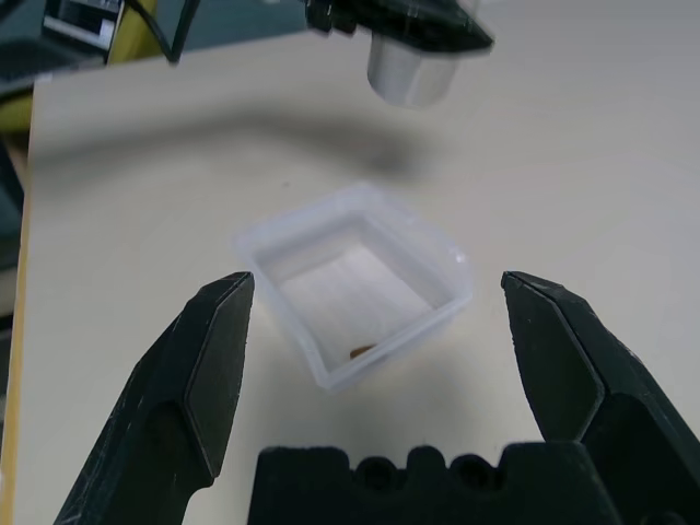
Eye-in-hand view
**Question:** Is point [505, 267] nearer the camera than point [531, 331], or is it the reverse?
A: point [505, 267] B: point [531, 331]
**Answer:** B: point [531, 331]

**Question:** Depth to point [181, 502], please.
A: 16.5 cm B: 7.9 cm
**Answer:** B: 7.9 cm

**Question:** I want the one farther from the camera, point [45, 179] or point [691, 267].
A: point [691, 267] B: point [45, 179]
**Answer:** B: point [45, 179]

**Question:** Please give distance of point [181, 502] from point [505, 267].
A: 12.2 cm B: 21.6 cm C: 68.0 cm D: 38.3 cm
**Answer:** B: 21.6 cm

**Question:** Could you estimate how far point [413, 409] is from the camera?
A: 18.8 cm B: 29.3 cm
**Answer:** A: 18.8 cm

